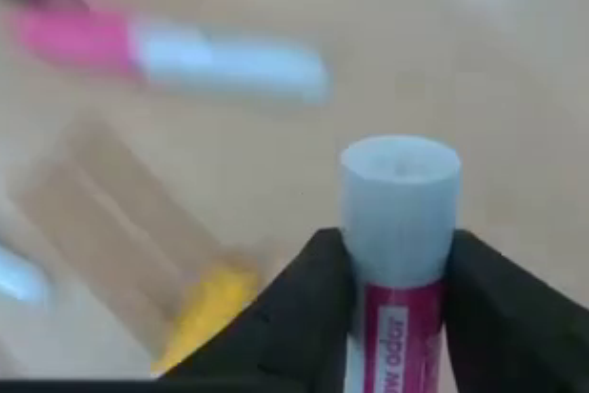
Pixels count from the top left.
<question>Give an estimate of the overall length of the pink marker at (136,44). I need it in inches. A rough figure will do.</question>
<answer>4 inches</answer>
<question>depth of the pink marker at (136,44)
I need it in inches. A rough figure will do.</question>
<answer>7 inches</answer>
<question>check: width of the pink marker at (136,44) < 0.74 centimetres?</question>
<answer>Nope</answer>
